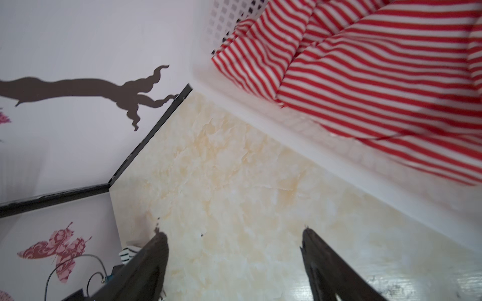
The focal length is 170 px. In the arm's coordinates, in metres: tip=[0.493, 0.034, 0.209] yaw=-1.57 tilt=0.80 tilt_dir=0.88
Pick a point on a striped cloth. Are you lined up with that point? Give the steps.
Striped cloth: pixel (375, 66)
Going straight down, the gripper lands at: (314, 180)
Error right in the image ≈ 0.067 m
Error up in the image ≈ 0.121 m
Image right, in the arm's axes = (cos(yaw), sin(yaw)) = (cos(-1.57), sin(-1.57)) = (0.001, -1.000)
Image up, in the arm's axes = (-sin(yaw), cos(yaw)) = (1.000, 0.001)
Move = error right × image right + error up × image up = 0.067 × (0.001, -1.000) + 0.121 × (1.000, 0.001) = (0.121, -0.067) m
Goal = tip + move = (0.493, 0.034) + (0.121, -0.067) = (0.614, -0.033) m
Length of the move = √(0.121² + (-0.067)²) = 0.138 m
Lined up (within 0.02 m)? 0.138 ≥ 0.02, so no
